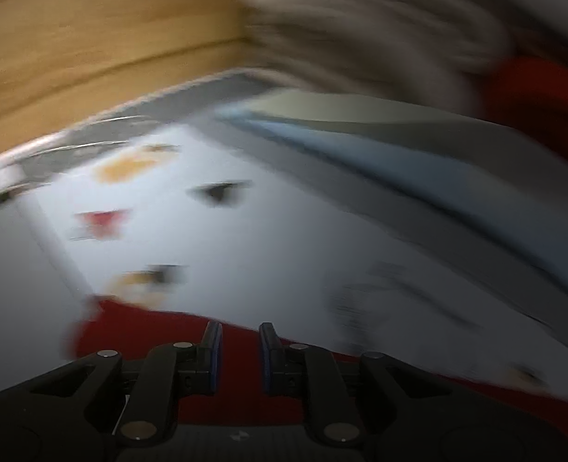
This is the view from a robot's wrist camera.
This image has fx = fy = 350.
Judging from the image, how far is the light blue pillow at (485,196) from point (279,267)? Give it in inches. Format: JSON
{"value_in": 13.5}
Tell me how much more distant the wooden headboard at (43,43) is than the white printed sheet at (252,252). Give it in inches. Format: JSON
{"value_in": 3.8}
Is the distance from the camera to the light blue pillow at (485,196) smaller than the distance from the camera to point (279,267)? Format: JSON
{"value": false}
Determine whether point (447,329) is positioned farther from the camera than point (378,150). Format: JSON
{"value": false}
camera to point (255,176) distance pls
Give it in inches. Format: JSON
{"value_in": 19.9}
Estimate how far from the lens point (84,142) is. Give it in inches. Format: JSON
{"value_in": 22.7}
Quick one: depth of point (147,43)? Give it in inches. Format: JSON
{"value_in": 26.1}
